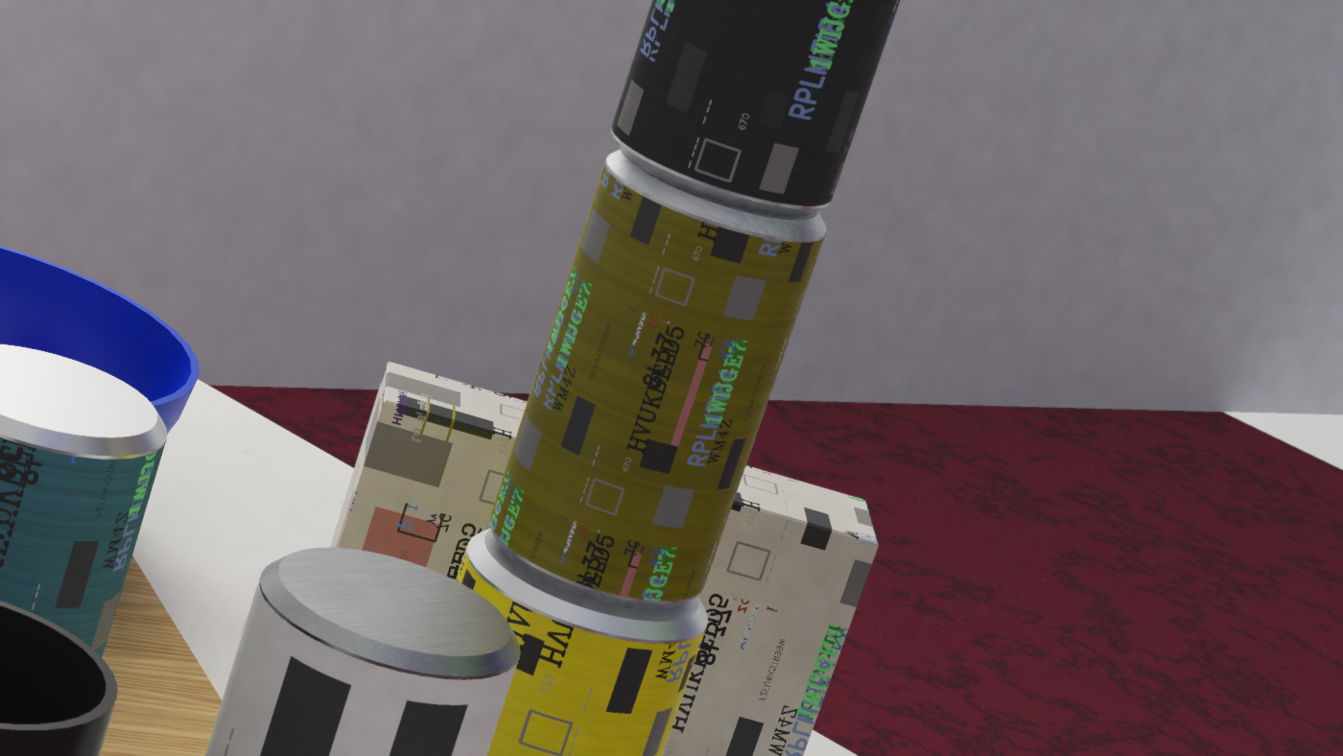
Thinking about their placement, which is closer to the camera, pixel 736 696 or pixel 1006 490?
pixel 736 696

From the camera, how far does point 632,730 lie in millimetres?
1046

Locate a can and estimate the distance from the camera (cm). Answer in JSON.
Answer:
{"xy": [650, 390], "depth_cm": 101.7}

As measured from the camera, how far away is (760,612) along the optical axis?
1212 millimetres

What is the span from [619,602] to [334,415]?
3355 millimetres

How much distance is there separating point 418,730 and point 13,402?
0.164 metres

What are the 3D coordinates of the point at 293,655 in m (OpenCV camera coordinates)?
(-0.100, 0.074, 0.963)

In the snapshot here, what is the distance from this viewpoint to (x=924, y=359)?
5213 mm

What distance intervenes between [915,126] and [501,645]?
4.040 m

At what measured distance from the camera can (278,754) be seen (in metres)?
0.968

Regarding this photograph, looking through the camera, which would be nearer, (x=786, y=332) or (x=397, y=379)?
(x=786, y=332)

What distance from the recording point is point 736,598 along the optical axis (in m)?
1.210

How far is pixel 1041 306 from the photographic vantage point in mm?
5343

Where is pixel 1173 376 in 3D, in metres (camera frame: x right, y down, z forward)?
(0.781, -0.002, 5.642)

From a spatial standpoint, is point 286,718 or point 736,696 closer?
point 286,718

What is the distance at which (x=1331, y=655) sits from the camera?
15.524 feet

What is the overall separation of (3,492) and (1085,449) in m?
4.352

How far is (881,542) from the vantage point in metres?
4.579
